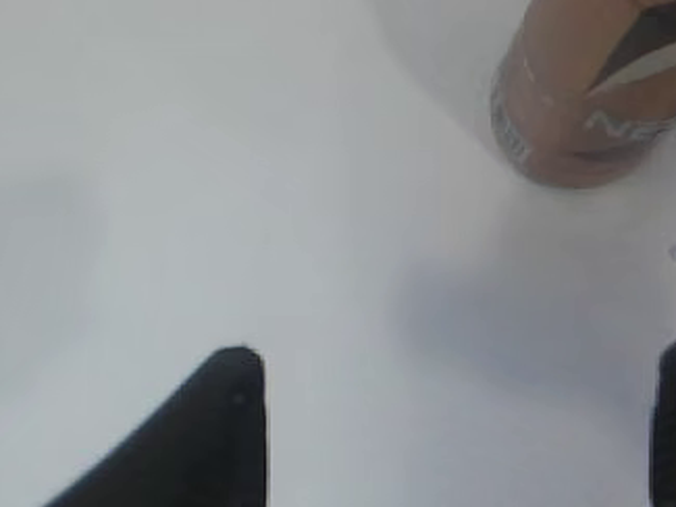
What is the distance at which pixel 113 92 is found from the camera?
1.117ft

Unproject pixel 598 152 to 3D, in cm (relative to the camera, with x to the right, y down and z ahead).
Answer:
(7.8, -3.0, 30.1)

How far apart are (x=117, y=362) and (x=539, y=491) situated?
0.434ft

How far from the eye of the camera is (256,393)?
11.4 centimetres

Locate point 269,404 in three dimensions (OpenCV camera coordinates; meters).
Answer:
(-0.020, 0.045, 0.318)

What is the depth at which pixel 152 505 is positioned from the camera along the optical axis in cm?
8.8

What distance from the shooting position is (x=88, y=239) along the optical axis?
32.7 cm

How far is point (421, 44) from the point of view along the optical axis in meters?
0.352

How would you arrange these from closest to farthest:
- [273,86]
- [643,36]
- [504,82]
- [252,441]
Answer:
[252,441]
[643,36]
[504,82]
[273,86]

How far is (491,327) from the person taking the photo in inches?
12.88

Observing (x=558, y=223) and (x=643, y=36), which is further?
(x=558, y=223)

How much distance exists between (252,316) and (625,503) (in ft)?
0.418

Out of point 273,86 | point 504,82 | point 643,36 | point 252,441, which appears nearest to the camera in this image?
point 252,441

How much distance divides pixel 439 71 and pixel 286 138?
5.9cm

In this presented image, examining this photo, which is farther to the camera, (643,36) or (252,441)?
(643,36)

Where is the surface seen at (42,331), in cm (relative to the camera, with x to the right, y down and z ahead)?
(-8.7, 2.2, 31.9)

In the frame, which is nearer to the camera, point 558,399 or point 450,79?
point 558,399

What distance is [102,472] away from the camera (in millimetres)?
94

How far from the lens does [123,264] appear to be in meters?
0.326

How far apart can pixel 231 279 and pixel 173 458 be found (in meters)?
0.233

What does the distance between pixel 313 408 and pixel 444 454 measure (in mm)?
42

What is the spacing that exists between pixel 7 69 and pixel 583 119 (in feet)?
0.610

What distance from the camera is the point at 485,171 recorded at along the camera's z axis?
341 mm
